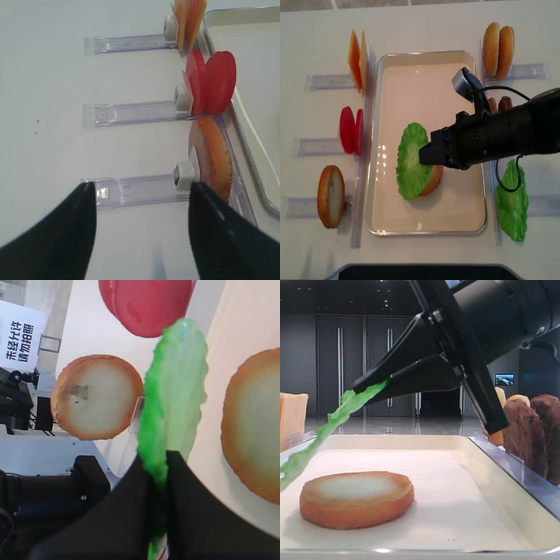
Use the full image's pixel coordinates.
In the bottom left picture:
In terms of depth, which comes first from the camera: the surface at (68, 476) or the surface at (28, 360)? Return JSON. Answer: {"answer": "surface at (68, 476)"}
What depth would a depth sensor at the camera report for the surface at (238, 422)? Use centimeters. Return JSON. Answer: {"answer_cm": 18.8}
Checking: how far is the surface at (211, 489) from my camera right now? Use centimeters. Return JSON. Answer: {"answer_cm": 23.4}
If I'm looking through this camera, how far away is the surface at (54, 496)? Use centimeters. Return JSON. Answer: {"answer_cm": 40.8}
